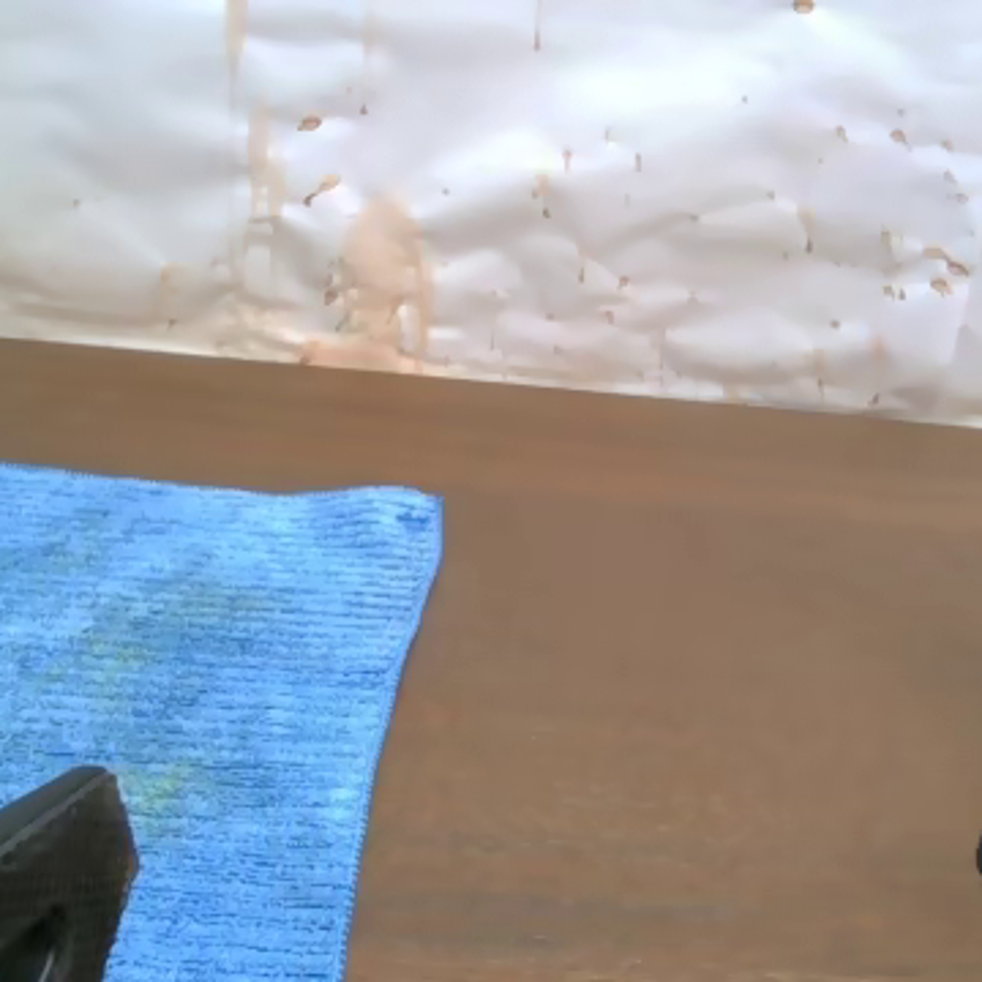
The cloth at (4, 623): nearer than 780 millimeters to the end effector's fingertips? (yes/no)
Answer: Yes
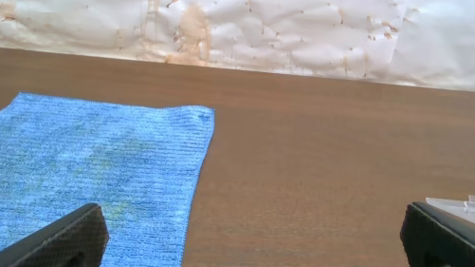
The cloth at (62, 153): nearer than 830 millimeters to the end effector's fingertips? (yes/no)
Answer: Yes
